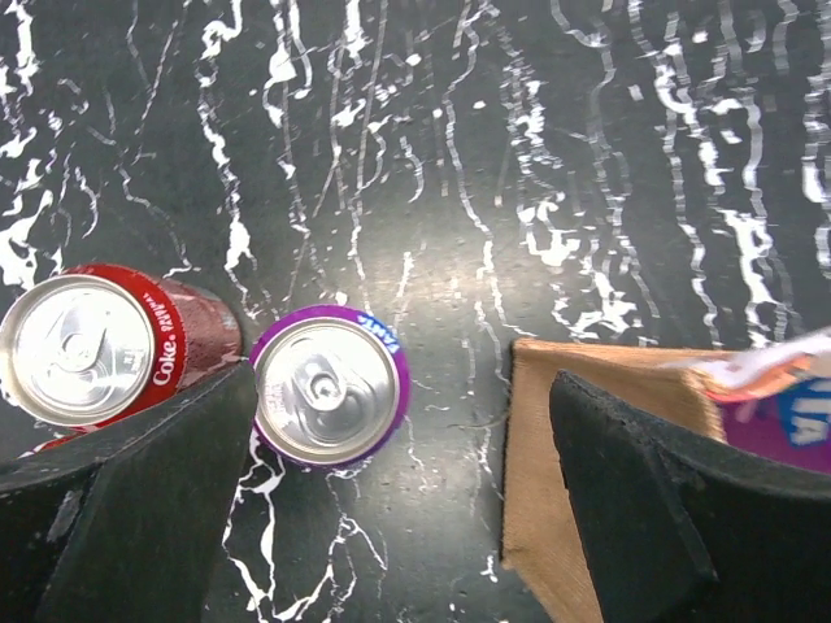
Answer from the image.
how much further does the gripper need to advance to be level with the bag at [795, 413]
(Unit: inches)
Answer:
1.5 inches.
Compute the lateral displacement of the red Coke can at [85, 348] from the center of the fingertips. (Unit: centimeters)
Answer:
Left by 11.1 centimeters.
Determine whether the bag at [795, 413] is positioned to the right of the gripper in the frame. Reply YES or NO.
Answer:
YES.
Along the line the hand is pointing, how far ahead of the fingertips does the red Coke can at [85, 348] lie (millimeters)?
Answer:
23 millimeters.
